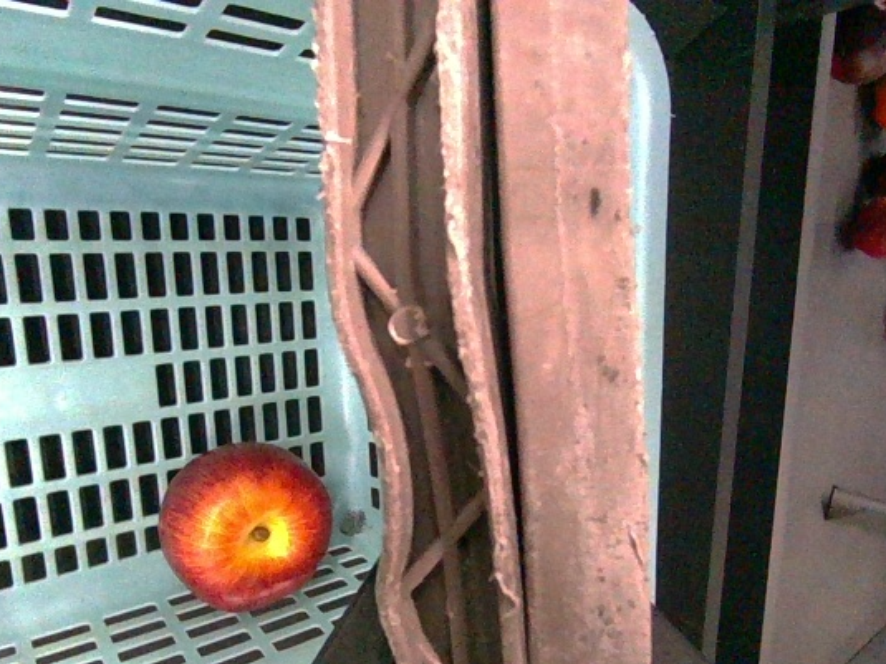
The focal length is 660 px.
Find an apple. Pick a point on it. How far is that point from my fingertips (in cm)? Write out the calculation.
Where the fingertips would meet: at (481, 543), depth ≈ 10.2 cm
Apple: at (245, 527), depth ≈ 30.8 cm
Forward = object depth − fingertip depth = 30.8 − 10.2 = 20.6 cm
Right of the fingertips ≈ -9.1 cm
Down from the fingertips ≈ 3.6 cm
Total distance = √(forward² + right² + down²) = √(20.6² + (-9.1)² + 3.6²) = 22.8 cm
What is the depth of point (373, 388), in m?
0.073
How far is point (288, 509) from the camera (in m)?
0.318
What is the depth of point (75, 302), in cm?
30.4
